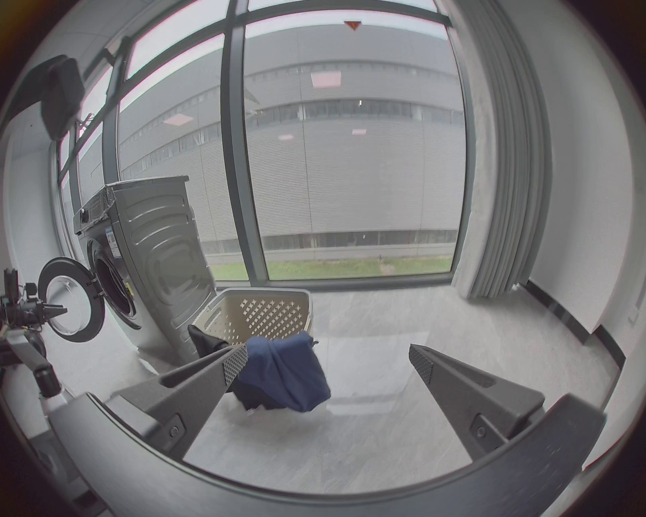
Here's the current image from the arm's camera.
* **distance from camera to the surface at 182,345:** 58.3 cm
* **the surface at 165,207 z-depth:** 53.8 cm
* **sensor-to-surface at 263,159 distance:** 95.6 cm
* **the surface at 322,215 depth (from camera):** 109.2 cm
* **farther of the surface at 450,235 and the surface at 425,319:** The surface at 450,235
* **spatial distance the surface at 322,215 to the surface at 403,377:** 96.7 cm
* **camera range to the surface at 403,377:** 58.8 cm
